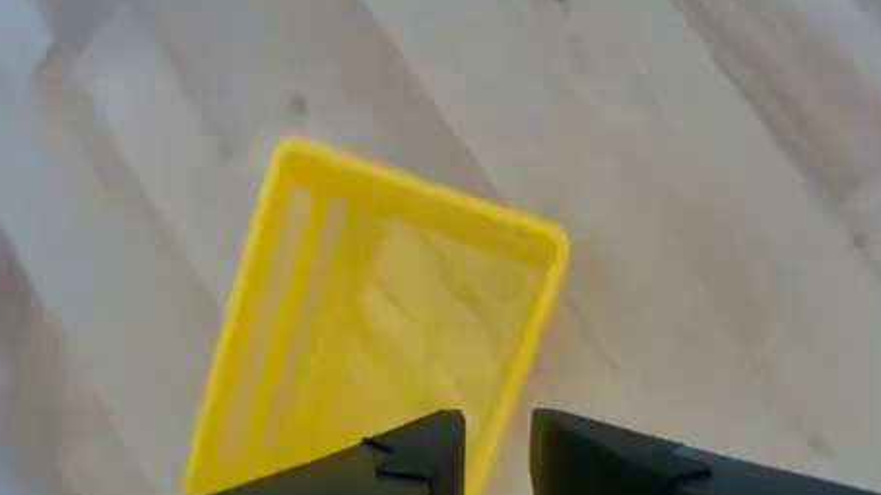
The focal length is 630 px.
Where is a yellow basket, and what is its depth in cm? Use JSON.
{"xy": [402, 274], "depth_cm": 27.9}
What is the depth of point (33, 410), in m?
0.360
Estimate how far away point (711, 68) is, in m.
0.236
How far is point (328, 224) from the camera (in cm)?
28.8
